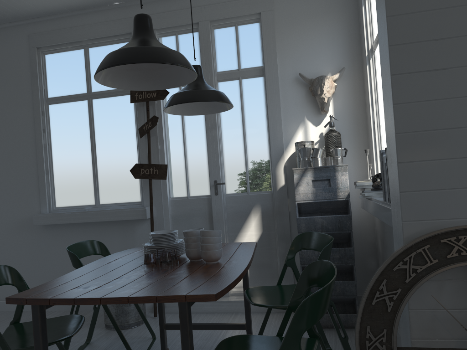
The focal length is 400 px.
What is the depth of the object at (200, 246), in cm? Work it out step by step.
Endpoints: (185, 246), (222, 246)
Physical size ≈ 24.6 cm
Apparent size = 222 - 185 = 37 px
Distance from the camera = focal length * physical size / apparent size = 400 * 24.6 / 37 = 265.9 cm
